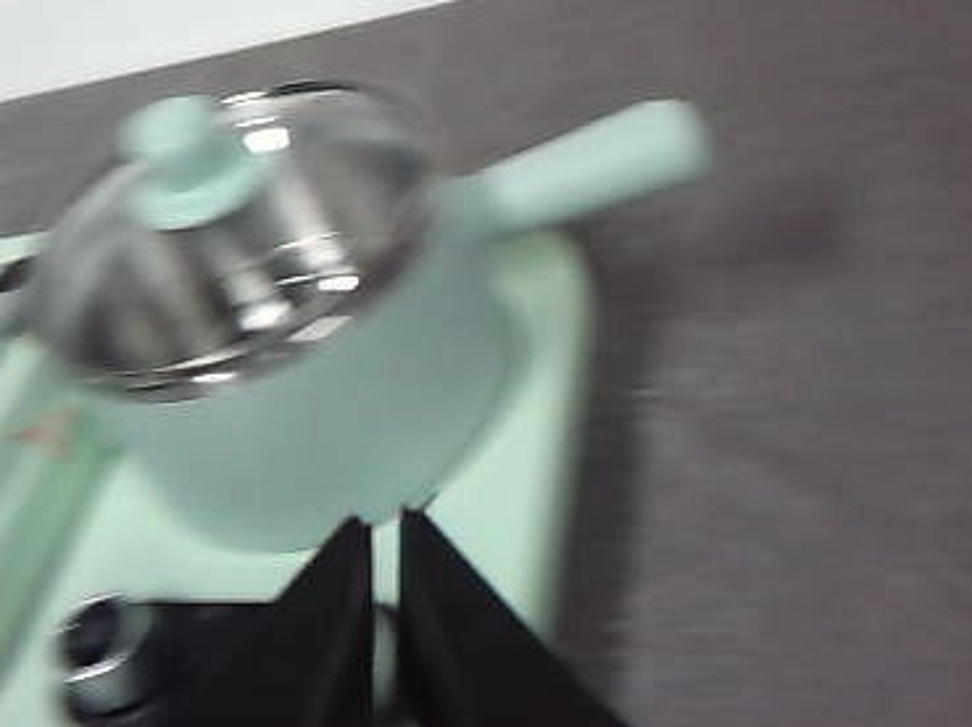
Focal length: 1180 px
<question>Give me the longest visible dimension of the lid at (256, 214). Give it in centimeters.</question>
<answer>14.8 cm.</answer>
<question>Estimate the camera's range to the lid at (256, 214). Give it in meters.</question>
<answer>0.396 m.</answer>
